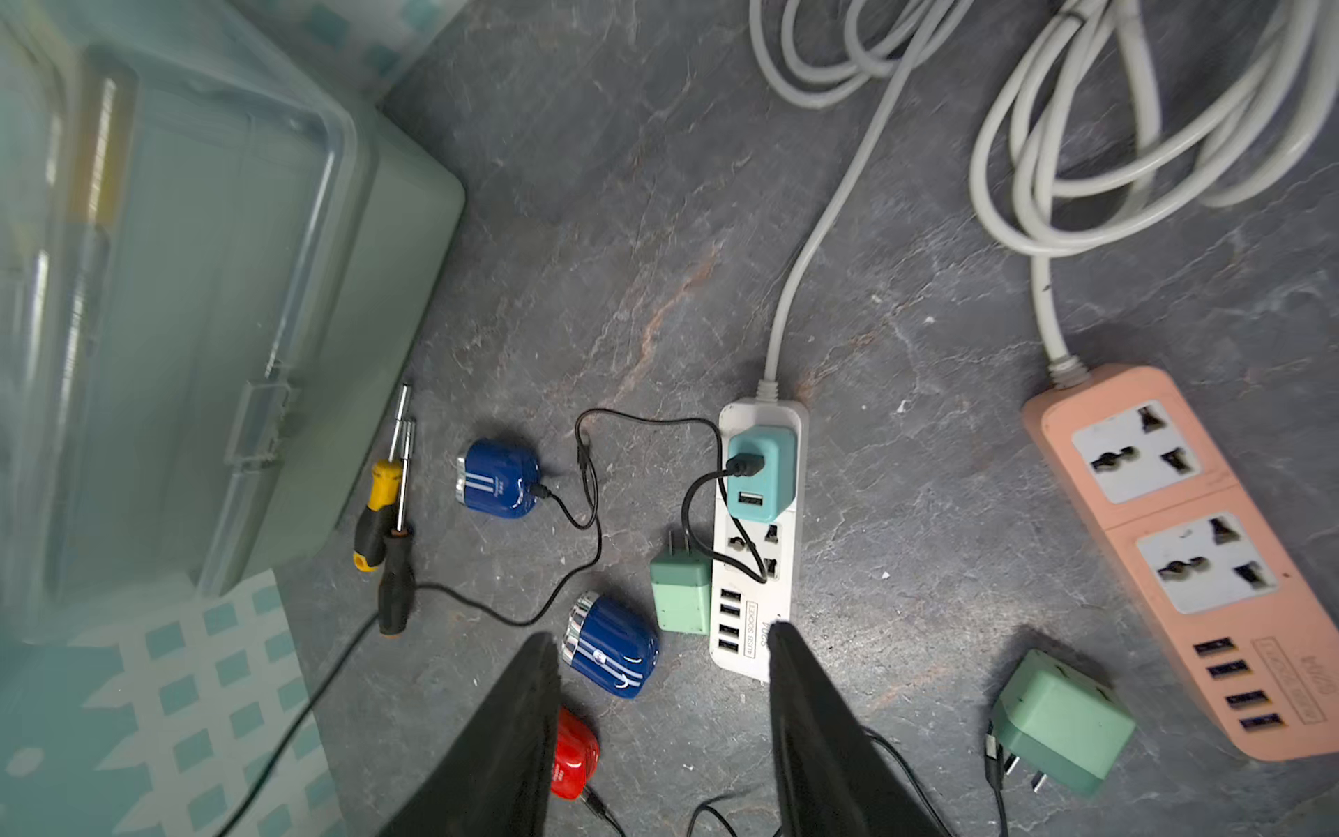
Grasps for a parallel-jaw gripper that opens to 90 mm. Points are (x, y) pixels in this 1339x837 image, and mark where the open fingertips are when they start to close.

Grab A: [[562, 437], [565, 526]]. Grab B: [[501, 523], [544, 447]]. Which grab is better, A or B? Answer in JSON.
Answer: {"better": "B", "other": "slips"}

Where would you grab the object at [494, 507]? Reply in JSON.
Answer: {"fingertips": [[511, 522], [521, 433]]}

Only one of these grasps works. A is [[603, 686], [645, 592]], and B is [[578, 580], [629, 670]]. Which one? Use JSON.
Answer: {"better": "A", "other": "finger_hits_object"}

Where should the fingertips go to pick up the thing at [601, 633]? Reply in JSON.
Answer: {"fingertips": [[583, 587], [663, 674]]}

